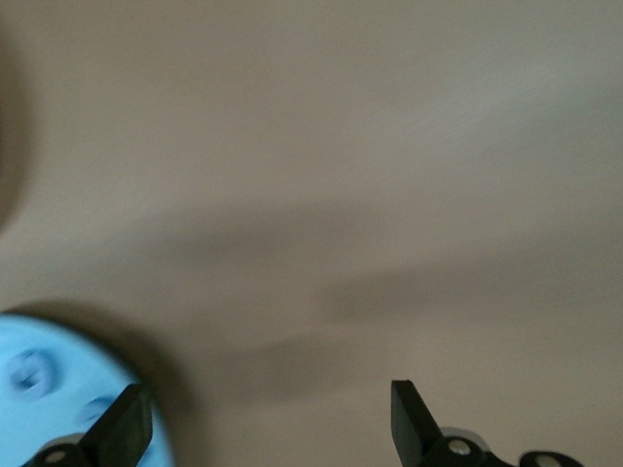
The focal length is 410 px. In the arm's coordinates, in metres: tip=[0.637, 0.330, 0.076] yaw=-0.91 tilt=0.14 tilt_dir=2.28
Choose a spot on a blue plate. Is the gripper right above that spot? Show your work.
Blue plate: at (23, 416)
Going straight down, the gripper lands at: (297, 324)
Gap right in the picture ≈ -0.186 m
Gap up in the picture ≈ -0.070 m
Picture right, in the arm's axes = (cos(yaw), sin(yaw)) = (cos(-0.91), sin(-0.91)) = (0.614, -0.790)
Picture up, in the arm's axes = (-sin(yaw), cos(yaw)) = (0.790, 0.614)
Move = gap right × picture right + gap up × picture up = -0.186 × (0.614, -0.790) + (-0.070) × (0.790, 0.614) = (-0.170, 0.104) m
Target = tip + move = (0.637, 0.330) + (-0.170, 0.104) = (0.467, 0.434) m
Length of the move = √((-0.170)² + 0.104²) = 0.199 m
Lined up (within 0.02 m)? 0.199 ≥ 0.02, so no
